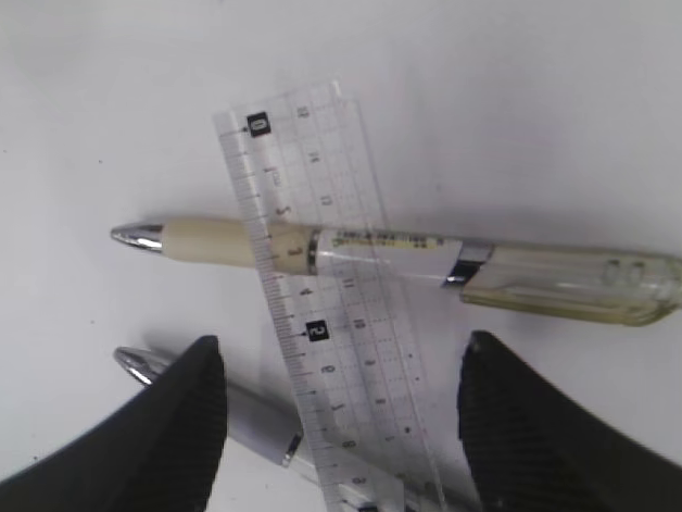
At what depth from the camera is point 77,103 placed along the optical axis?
140 millimetres

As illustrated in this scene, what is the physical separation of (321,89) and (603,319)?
0.083m

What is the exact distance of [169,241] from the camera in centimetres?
13.5

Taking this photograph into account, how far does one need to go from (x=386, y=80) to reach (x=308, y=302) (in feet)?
0.184

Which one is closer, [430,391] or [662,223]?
[662,223]

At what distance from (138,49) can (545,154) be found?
0.102 m

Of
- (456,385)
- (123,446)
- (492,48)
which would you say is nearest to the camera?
(123,446)

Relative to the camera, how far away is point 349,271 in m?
0.129

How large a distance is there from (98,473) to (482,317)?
92 millimetres

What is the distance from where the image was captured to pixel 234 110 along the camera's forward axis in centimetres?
12.3

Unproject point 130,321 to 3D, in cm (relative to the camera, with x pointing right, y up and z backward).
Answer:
(-5.9, -1.8, -15.3)

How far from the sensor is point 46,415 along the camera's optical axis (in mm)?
166

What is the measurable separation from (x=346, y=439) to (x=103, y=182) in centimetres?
9.3

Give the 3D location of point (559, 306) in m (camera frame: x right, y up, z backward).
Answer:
(0.049, -0.011, -0.121)

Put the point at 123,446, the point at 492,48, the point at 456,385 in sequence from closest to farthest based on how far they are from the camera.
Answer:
the point at 123,446 < the point at 492,48 < the point at 456,385

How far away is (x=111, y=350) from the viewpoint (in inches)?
6.15

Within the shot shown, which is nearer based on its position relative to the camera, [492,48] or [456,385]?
[492,48]

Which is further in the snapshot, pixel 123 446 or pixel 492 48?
pixel 492 48

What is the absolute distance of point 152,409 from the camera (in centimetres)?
8.7

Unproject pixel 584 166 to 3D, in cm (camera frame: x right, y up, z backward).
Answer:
(5.5, 2.0, -12.0)

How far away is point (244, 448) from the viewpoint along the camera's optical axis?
15.5 cm

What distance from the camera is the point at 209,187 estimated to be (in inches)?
5.45

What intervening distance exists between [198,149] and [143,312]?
49 millimetres
